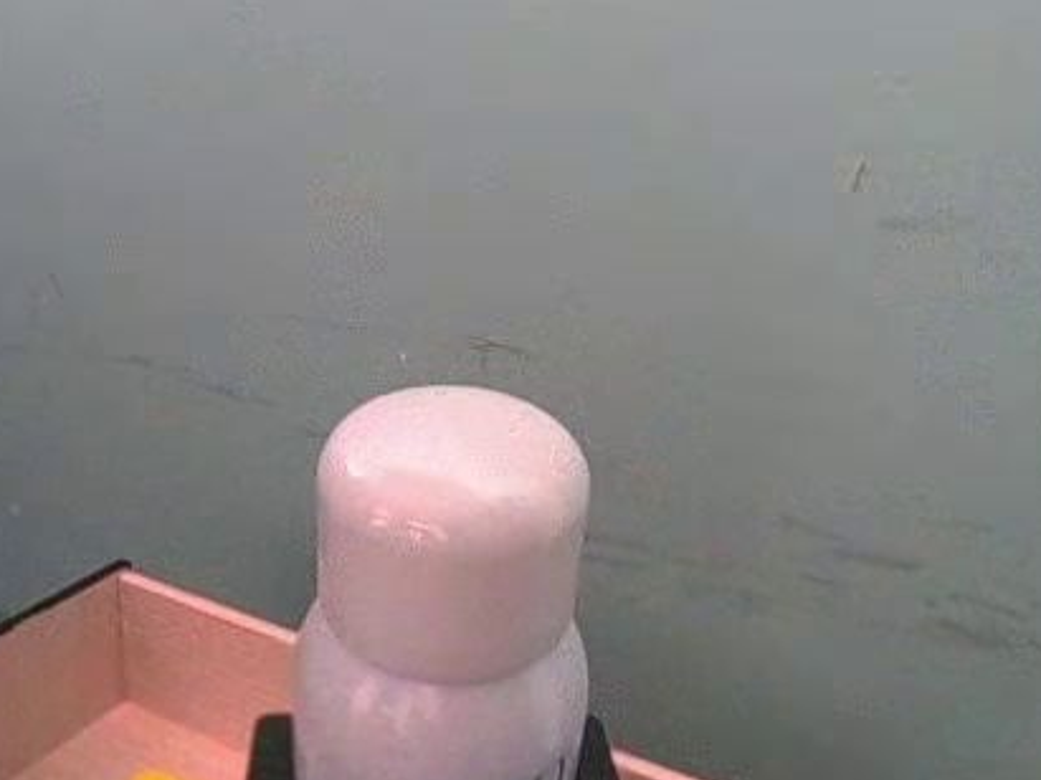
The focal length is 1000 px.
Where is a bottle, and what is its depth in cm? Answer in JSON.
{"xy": [441, 652], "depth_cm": 11.8}
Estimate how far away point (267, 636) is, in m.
0.325
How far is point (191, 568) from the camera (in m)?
0.465
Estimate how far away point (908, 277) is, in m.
0.266
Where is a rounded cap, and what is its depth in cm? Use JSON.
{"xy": [452, 484], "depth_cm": 11.3}
